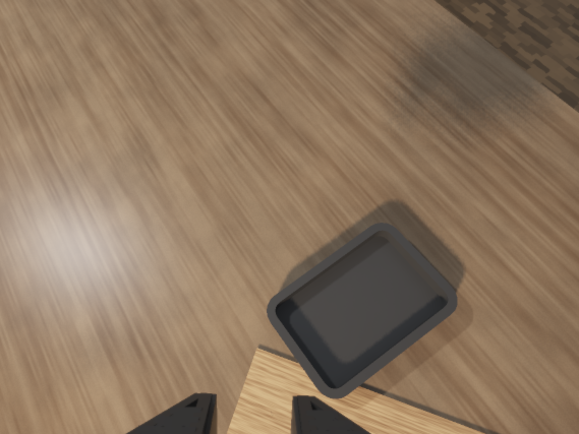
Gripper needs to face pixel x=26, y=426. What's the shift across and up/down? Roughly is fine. 6 inches to the left; 4 inches down
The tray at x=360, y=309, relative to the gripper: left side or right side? right
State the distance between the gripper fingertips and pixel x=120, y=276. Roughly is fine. roughly 7 inches
